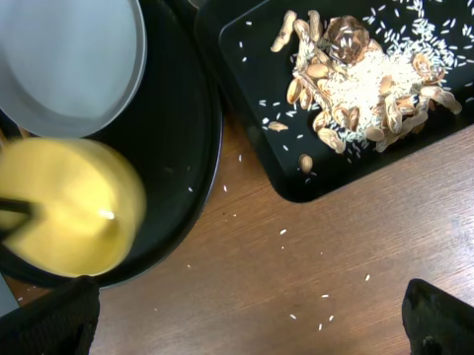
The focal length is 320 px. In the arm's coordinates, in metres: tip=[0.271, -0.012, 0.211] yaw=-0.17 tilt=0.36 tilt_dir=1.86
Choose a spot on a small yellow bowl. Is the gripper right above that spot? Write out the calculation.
Small yellow bowl: at (68, 176)
Going straight down, the gripper lands at: (286, 194)
Gap right in the image ≈ -0.165 m
Gap up in the image ≈ 0.018 m
Image right, in the arm's axes = (cos(yaw), sin(yaw)) = (cos(-0.17), sin(-0.17)) = (0.986, -0.169)
Image up, in the arm's axes = (-sin(yaw), cos(yaw)) = (0.169, 0.986)
Move = gap right × image right + gap up × image up = -0.165 × (0.986, -0.169) + 0.018 × (0.169, 0.986) = (-0.160, 0.046) m
Target = tip + move = (0.271, -0.012) + (-0.160, 0.046) = (0.111, 0.034) m
Length of the move = √((-0.160)² + 0.046²) = 0.166 m
Lined up (within 0.02 m)? 0.166 ≥ 0.02, so no
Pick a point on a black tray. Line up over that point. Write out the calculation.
Black tray: at (255, 80)
Going straight down, the gripper lands at: (286, 194)
Gap right in the image ≈ -0.032 m
Gap up in the image ≈ 0.102 m
Image right, in the arm's axes = (cos(yaw), sin(yaw)) = (cos(-0.17), sin(-0.17)) = (0.986, -0.169)
Image up, in the arm's axes = (-sin(yaw), cos(yaw)) = (0.169, 0.986)
Move = gap right × image right + gap up × image up = -0.032 × (0.986, -0.169) + 0.102 × (0.169, 0.986) = (-0.014, 0.106) m
Target = tip + move = (0.271, -0.012) + (-0.014, 0.106) = (0.257, 0.094) m
Length of the move = √((-0.014)² + 0.106²) = 0.107 m
Already lined up (within 0.02 m)? 0.107 ≥ 0.02, so no
